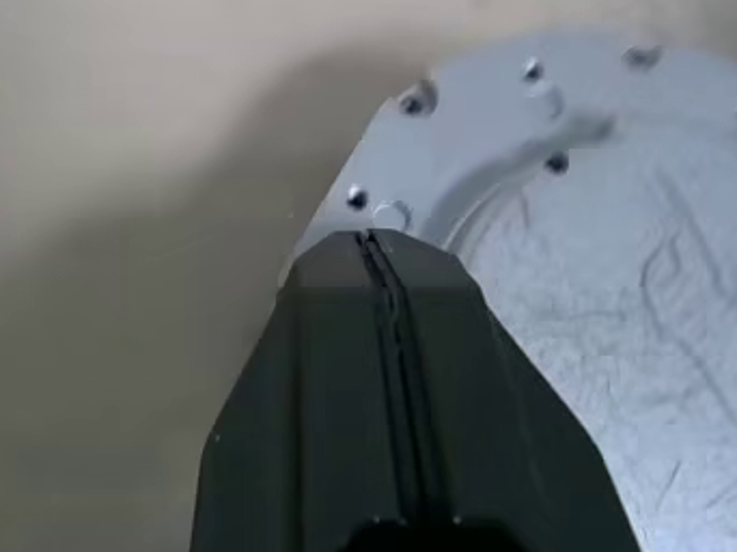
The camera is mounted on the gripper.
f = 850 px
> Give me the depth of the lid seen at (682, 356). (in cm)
approximately 10.7 centimetres
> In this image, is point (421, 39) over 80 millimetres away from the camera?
yes
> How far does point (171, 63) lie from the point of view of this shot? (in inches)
approximately 5.4 inches
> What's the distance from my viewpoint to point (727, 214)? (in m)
approximately 0.116 metres
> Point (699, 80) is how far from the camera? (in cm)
approximately 12.4 centimetres
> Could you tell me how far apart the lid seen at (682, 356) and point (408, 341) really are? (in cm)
approximately 5.0 centimetres
